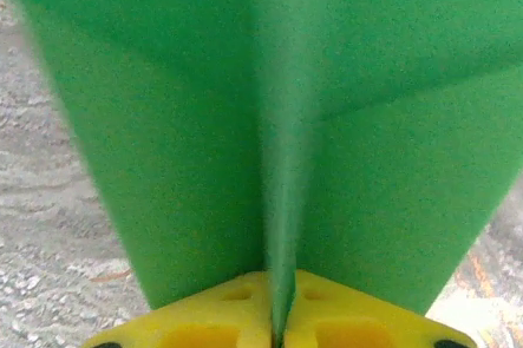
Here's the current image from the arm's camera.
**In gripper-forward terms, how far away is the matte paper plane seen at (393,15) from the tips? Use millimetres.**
26 mm

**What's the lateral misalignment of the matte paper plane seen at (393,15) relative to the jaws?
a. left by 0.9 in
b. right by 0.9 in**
b

